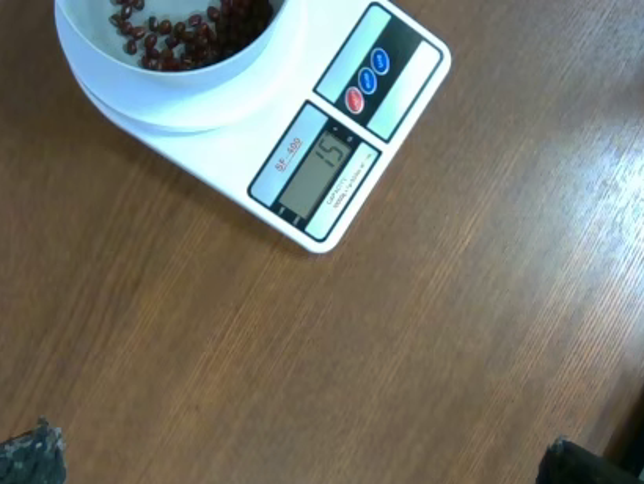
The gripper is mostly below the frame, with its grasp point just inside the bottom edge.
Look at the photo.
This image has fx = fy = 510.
Question: From the tips of the fingers, how far forward along the approach axis is the display at (330, 151)?
Answer: 24.1 cm

Question: gripper pushed 20 cm where it points... still short of the scale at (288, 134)?
Answer: Yes

Question: Determine the lateral and vertical displacement of the end effector required to align it with the scale in the gripper frame.
Answer: 1.2 cm to the left and 1.8 cm up

Question: In which lateral direction, left or right, does the display at (330, 151) sit relative to the gripper?
Answer: Right

